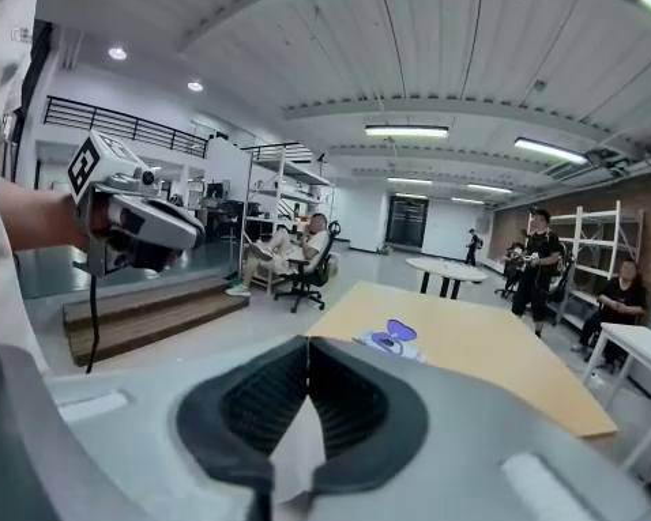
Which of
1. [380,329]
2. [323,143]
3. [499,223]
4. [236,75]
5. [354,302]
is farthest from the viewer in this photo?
[499,223]

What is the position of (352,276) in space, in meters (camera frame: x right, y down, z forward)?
(0.572, 0.355, 4.425)

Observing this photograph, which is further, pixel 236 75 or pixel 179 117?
pixel 179 117

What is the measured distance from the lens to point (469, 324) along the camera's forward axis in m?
0.908

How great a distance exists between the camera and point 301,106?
286.5 centimetres

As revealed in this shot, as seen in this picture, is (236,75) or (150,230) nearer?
(150,230)

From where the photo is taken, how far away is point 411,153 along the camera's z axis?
4.104 metres

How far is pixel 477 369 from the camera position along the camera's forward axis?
1.889 ft

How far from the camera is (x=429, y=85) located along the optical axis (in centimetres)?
188.9

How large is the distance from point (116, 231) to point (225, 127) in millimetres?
10782

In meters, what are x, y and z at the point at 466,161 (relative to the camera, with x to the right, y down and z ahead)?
(3.093, -2.052, 3.682)

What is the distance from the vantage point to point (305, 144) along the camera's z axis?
4029 mm

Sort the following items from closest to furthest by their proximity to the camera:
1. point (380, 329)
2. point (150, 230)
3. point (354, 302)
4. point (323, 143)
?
1. point (150, 230)
2. point (380, 329)
3. point (354, 302)
4. point (323, 143)

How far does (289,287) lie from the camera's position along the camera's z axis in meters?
3.252

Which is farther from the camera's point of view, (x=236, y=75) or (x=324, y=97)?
(x=324, y=97)

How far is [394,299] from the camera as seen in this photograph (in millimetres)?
1173

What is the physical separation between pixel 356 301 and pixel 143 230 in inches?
40.06

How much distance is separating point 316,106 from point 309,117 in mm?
215

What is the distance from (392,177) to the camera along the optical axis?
5326mm

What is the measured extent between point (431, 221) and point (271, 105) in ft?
17.919

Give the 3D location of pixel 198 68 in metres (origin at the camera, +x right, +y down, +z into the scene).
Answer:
(-1.473, -2.234, 1.522)

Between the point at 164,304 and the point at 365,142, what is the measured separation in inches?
189.26

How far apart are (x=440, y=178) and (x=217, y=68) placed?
18.969ft
